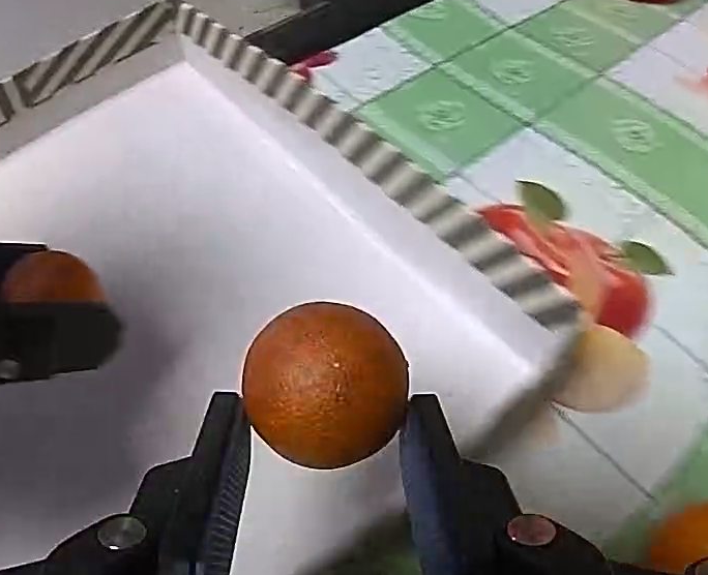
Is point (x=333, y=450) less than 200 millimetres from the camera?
yes
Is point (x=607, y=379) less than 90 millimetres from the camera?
no
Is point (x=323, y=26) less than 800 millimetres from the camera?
yes
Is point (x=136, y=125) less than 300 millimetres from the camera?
yes
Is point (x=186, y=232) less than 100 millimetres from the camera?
no
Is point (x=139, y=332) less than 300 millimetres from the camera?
yes
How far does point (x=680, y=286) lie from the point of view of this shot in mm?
210
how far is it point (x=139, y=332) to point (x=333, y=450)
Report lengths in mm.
112
